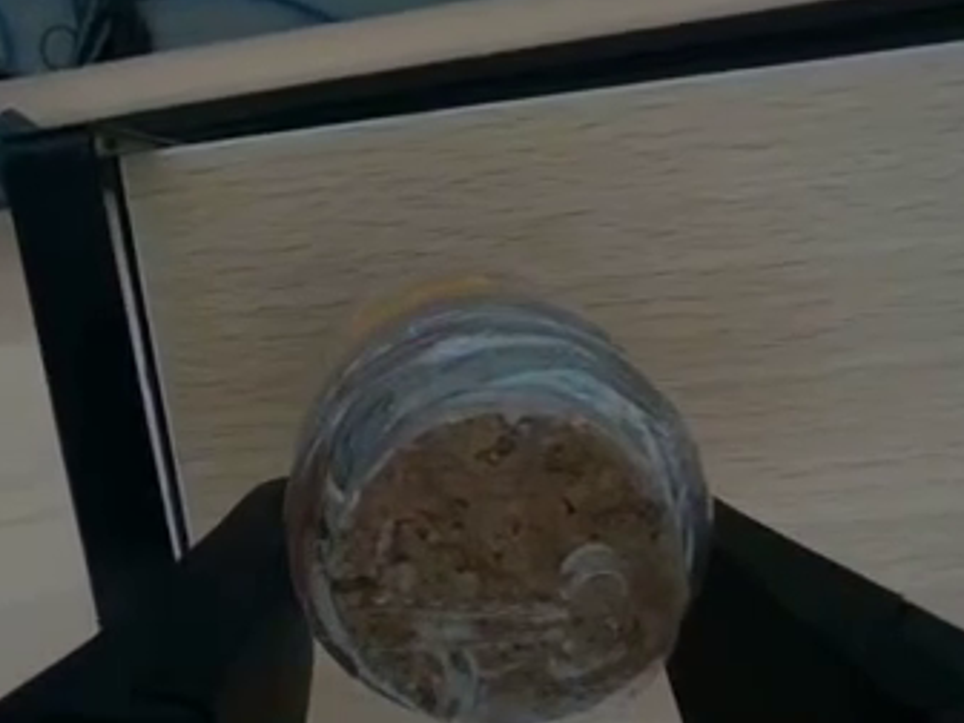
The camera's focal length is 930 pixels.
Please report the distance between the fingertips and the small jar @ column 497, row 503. about 2.8 centimetres
